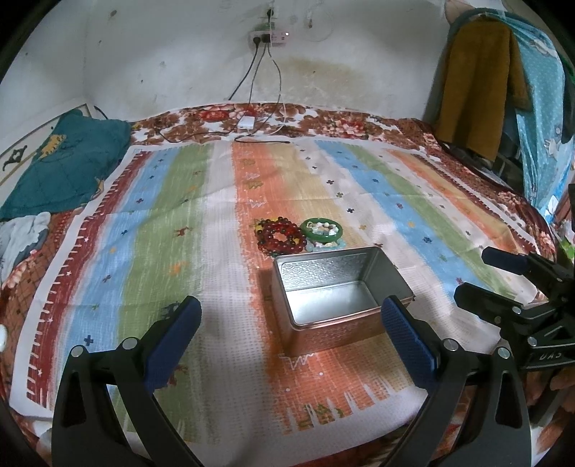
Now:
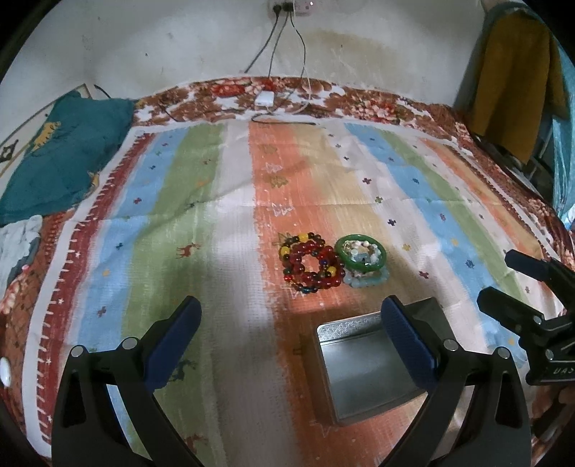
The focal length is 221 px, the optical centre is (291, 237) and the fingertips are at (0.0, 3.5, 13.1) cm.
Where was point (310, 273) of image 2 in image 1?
[278, 242]
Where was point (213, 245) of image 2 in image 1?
[202, 227]
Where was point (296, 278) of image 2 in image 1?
[267, 246]
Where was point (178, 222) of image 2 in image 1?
[175, 212]
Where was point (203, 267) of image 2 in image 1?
[194, 242]
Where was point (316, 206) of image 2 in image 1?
[285, 200]
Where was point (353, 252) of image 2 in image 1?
[314, 228]
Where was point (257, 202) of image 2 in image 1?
[238, 199]
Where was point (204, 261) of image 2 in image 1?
[195, 238]
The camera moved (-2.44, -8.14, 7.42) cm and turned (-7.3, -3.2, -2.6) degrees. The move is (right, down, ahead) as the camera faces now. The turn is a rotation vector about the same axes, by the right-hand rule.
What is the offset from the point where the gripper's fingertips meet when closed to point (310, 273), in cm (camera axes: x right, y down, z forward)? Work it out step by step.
Match in image 1: (278, 242)
Lens distortion: small
With the camera's turn undone = (278, 242) rotated by (7.3, 3.2, 2.6) degrees = (291, 213)
Shift in y = 213 - 273 = -60 px
Pixels from centre = 213 - 237 = -24 px
Depth = (focal length * move down - pixels from centre * move ahead) / shift = (221 * (-8.14) - (-24) * 7.42) / (-60) = (-1798.94 - (-178.08)) / (-60) = -1620.86 / (-60) = 27.0 cm
Right of the camera = (x - centre x) * depth / focal length = (310 - 291) * 27.0 / 221 = 2.3 cm
Down from the camera = (y - centre y) * depth / focal length = (273 - 237) * 27.0 / 221 = 4.4 cm
Offset = (right, down, depth) - fingertips = (2.3, 4.4, 27.0) - (0.0, 3.5, 13.1) = (2.3, 0.9, 13.9) cm
Between the fingers? no
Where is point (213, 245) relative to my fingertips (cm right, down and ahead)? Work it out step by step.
Match in image 1: (202, 227)
Lens distortion: small
With the camera's turn undone = (202, 227) rotated by (7.3, 3.2, 2.6) degrees = (216, 195)
Shift in y = 195 - 245 = -50 px
Pixels from centre = 195 - 237 = -42 px
Depth = (focal length * move down - pixels from centre * move ahead) / shift = (221 * (-8.14) - (-42) * 7.42) / (-50) = (-1798.94 - (-311.64)) / (-50) = -1487.3 / (-50) = 29.7 cm
Right of the camera ≈ -11.0 cm
Down from the camera ≈ 1.2 cm
Offset = (right, down, depth) - fingertips = (-11.0, 1.2, 29.7) - (0.0, 3.5, 13.1) = (-11.0, -2.3, 16.6) cm
Between the fingers? no
